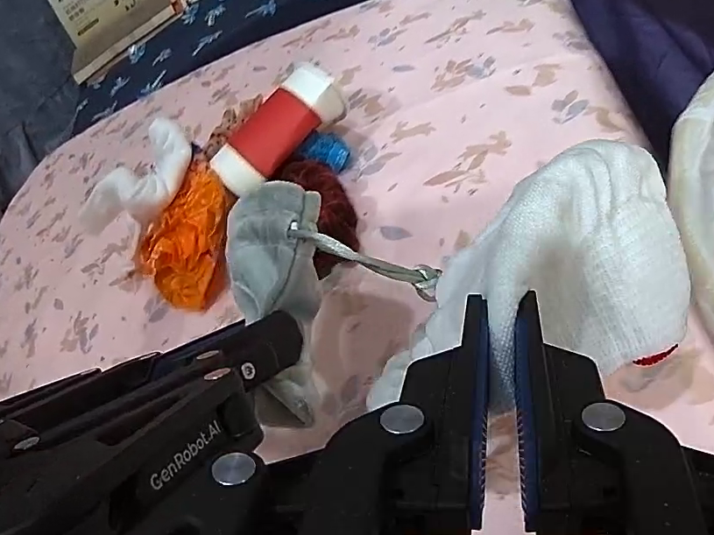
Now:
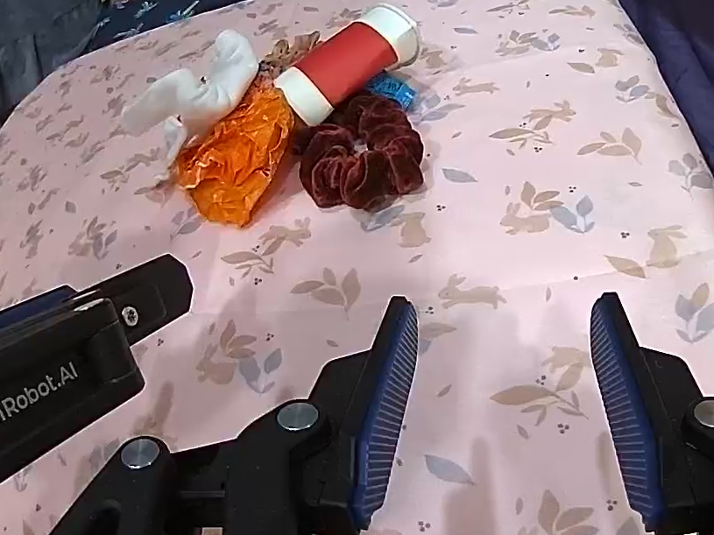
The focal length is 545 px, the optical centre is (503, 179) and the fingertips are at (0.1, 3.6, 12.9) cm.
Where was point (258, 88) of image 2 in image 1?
[195, 173]
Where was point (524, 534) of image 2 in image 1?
out of view
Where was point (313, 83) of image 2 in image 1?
[244, 159]
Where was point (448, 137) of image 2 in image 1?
[385, 191]
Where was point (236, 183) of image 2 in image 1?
[188, 269]
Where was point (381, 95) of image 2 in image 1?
[312, 159]
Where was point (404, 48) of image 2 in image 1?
[327, 108]
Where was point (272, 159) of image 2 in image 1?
[213, 243]
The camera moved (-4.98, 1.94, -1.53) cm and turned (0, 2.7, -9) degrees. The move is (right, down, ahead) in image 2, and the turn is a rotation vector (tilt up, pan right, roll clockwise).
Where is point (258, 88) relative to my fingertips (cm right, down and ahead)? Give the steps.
Same point in image 1: (195, 173)
Lens distortion: too large to triangulate
Depth ≈ 28.8 cm
Right of the camera ≈ -14.1 cm
Down from the camera ≈ -5.2 cm
From the fingertips = (right, down, depth) - fingertips = (-14.1, -5.2, 28.8) - (0.1, 3.6, 12.9) = (-14.2, -8.8, 15.9) cm
Between the fingers? no
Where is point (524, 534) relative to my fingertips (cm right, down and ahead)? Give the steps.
Same point in image 1: out of view, so can't triangulate
Depth ≈ 16.2 cm
Right of the camera ≈ 0.7 cm
Down from the camera ≈ 12.5 cm
From the fingertips = (right, down, depth) - fingertips = (0.7, 12.5, 16.2) - (0.1, 3.6, 12.9) = (0.6, 8.9, 3.3) cm
Between the fingers? no
